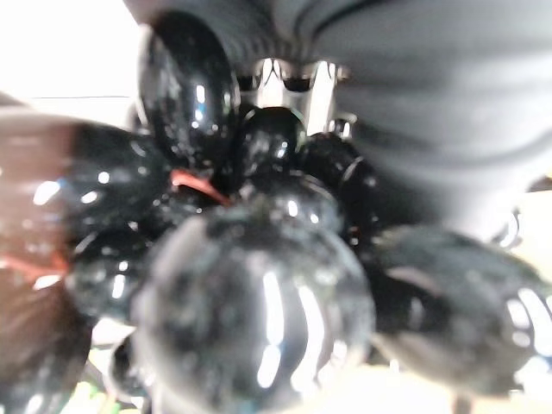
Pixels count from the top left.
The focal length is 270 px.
Prompt: What's the distance from my viewpoint to the surface at 368,102?
Response: 61 mm.

Prompt: The surface at 228,35 is how far from the camera?
Response: Its depth is about 69 mm.

Prompt: I want to know how far the surface at 486,84 is from the camera.
Response: Somewhere near 48 mm.

